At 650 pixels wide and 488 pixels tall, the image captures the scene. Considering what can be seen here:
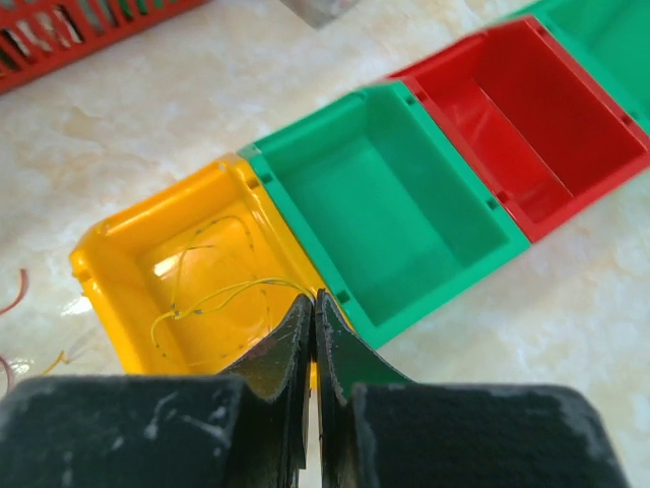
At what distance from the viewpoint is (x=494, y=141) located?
0.35 meters

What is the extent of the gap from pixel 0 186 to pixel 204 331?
215mm

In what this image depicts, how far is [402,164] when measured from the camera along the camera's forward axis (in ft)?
1.03

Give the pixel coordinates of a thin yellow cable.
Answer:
[218, 295]

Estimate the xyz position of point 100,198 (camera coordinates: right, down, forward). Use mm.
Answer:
(-186, -40, 327)

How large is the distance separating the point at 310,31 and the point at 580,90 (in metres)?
0.24

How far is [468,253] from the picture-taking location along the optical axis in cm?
29.6

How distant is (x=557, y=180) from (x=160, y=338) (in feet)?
1.12

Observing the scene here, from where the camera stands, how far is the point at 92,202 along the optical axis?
0.33 meters

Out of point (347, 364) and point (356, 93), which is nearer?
point (347, 364)

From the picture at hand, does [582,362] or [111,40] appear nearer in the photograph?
[582,362]

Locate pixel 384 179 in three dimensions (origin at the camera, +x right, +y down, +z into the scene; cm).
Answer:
(5.0, -5.7, 33.8)

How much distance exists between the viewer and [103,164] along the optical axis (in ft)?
1.10

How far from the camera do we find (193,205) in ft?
0.97

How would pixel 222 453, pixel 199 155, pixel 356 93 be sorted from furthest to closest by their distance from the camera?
pixel 199 155, pixel 356 93, pixel 222 453

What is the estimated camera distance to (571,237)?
0.33 meters

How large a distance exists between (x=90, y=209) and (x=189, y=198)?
102 millimetres

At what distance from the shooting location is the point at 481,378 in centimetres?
29.7
